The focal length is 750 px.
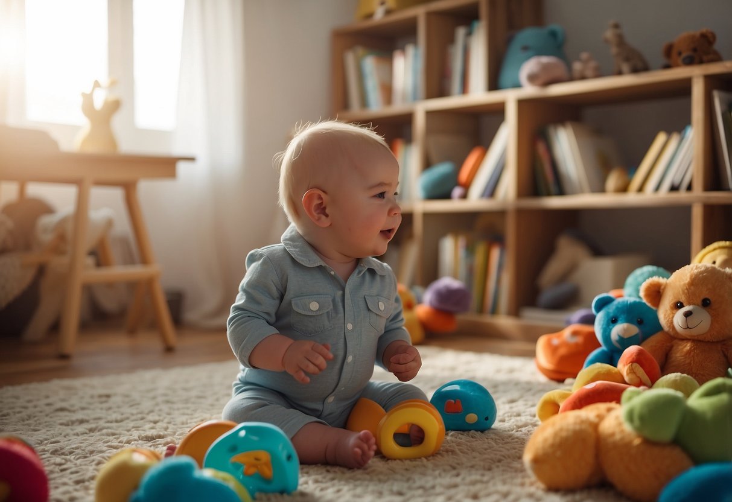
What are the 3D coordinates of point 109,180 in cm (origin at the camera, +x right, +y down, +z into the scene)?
(-65, -18, 189)

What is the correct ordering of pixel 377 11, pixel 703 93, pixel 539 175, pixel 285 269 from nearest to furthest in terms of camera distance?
pixel 285 269, pixel 703 93, pixel 539 175, pixel 377 11

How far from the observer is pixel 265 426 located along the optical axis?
2.66 feet

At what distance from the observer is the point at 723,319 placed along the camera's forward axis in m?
1.11

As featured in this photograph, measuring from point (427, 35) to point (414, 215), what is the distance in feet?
1.98

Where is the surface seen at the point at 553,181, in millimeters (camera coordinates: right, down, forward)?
(550, -203, 2191)

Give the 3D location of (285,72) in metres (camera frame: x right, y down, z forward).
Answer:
(-0.30, -0.66, 2.78)

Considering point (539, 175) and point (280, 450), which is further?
point (539, 175)

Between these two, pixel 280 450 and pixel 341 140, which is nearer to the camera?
pixel 280 450

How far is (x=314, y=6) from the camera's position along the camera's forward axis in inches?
112

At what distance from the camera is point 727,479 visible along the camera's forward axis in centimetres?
65

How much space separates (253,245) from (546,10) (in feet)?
4.21

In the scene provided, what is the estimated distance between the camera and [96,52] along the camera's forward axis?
7.86 feet

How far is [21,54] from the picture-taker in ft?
7.04

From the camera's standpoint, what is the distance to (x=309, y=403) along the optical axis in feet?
3.37

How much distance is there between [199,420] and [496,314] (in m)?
1.32

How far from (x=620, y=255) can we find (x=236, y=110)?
137 centimetres

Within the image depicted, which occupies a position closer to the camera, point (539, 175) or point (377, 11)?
point (539, 175)

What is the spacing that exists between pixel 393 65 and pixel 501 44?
1.49 ft

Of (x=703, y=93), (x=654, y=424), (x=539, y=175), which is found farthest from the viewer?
(x=539, y=175)

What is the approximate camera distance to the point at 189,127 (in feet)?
8.38

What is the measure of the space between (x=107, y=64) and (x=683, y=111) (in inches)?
70.1

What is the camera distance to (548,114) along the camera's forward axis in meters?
2.29
